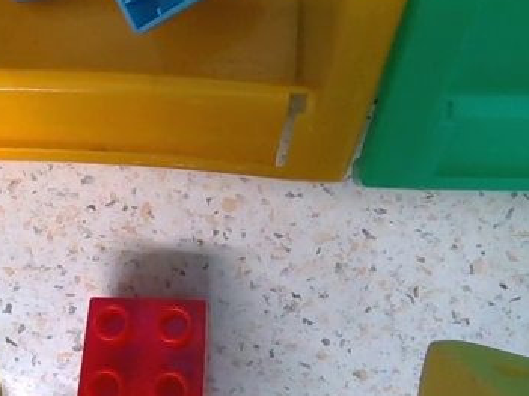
Query: Is it false that the flat red brick at 139,395 sits left of the photo's centre? Format: JSON
Result: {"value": "no"}
Query: To drag the flat red brick at 139,395 toward the middle of the image, which side of it do you hold, right or left? Format: JSON
Result: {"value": "right"}
